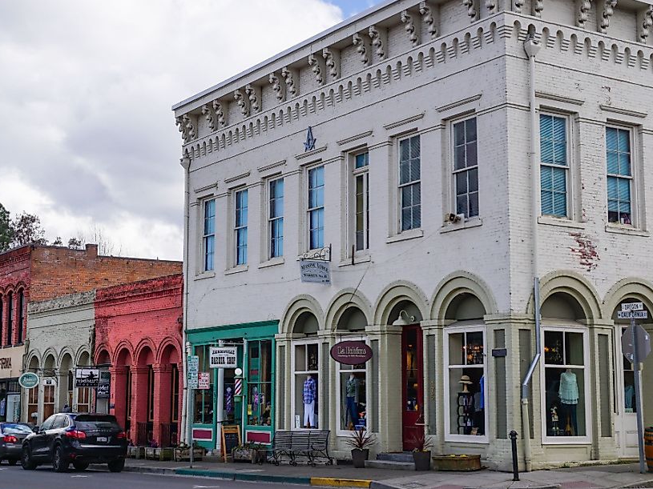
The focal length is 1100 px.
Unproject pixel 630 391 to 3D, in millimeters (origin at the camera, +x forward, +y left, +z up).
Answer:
(22049, -6099, -2961)

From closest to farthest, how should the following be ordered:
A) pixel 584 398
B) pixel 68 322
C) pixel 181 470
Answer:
pixel 584 398
pixel 181 470
pixel 68 322

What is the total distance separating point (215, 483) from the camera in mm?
21681

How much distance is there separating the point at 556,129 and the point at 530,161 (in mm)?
1183

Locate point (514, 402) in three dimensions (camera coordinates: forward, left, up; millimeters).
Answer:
(20188, -3456, -2897)

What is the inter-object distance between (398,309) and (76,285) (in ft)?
74.9

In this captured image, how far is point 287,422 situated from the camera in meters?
26.1

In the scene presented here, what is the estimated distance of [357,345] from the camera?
76.9ft

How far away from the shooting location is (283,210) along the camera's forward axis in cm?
2736

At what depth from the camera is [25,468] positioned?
93.5ft

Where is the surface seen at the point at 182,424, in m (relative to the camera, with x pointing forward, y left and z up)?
(30.60, 3.99, -4.99)

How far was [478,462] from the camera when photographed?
20390 millimetres

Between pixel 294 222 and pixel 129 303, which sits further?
pixel 129 303

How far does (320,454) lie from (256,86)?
9.69 meters

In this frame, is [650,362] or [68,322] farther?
[68,322]

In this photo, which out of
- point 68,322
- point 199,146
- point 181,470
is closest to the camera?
point 181,470

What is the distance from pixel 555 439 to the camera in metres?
20.5

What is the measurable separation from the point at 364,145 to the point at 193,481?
26.8 ft

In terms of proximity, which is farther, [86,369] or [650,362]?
[86,369]

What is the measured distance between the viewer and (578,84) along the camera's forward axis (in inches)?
854

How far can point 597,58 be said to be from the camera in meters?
22.0

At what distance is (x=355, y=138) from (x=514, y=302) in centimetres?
627

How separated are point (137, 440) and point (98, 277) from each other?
40.2ft
